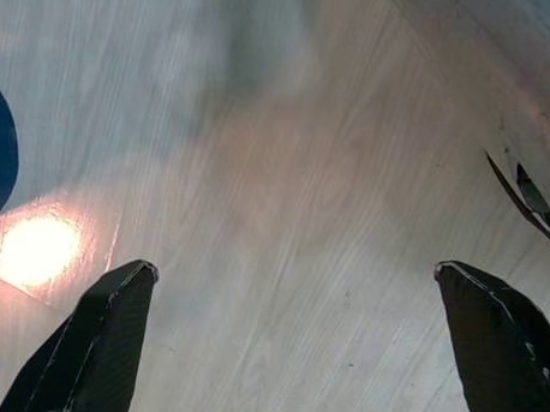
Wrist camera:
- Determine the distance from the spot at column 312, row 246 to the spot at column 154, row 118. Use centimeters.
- Straight line: 20.1 cm.
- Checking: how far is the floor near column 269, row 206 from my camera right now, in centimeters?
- Roughly 48.1 cm from the viewpoint.
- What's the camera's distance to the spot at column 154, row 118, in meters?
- 0.482 m or so.
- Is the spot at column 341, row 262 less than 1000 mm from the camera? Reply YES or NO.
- YES
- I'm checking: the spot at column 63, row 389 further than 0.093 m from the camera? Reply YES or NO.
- NO
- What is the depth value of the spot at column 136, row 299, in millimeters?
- The depth is 99 mm.
